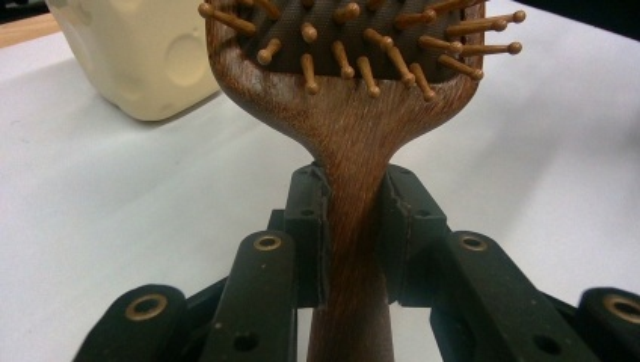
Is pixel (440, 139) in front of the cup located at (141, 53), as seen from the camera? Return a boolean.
False
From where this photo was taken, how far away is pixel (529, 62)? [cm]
33.6 centimeters.
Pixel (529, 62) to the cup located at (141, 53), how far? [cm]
35.6 centimeters.
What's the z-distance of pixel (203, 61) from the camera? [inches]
9.0 inches.
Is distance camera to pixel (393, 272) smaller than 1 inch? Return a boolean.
False
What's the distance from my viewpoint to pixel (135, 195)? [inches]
7.7 inches.
